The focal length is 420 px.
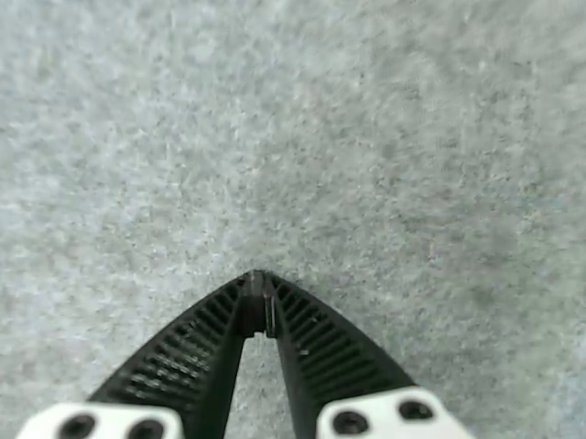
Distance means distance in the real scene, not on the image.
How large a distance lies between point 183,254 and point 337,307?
0.161ft

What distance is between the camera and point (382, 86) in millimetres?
115

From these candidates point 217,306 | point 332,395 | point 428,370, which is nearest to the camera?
point 332,395

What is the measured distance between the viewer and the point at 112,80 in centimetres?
11.1

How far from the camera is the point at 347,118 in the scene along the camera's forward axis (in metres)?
0.12

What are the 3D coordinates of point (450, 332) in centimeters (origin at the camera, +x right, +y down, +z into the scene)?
(5.3, 3.7, 13.2)

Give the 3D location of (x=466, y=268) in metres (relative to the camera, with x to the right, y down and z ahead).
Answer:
(0.056, 0.016, 0.128)

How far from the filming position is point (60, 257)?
120 mm

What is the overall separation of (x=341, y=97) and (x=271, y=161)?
26 millimetres

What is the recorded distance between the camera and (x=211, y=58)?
11.1cm

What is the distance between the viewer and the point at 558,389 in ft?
0.46

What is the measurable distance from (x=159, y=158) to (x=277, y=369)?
0.241 feet

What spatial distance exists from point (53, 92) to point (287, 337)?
88 millimetres

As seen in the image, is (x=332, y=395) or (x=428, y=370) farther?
(x=428, y=370)

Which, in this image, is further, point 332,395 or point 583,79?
point 583,79

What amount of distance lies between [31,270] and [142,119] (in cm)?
5.4

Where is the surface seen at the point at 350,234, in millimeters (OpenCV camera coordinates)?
(20, 6, 123)

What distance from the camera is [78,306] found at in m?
0.12

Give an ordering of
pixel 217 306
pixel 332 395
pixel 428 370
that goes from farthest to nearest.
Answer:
pixel 428 370 > pixel 217 306 > pixel 332 395

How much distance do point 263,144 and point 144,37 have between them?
4.1cm

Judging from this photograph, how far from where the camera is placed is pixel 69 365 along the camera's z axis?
5.00 inches

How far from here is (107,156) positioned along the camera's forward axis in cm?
11.5

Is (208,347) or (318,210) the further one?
(318,210)
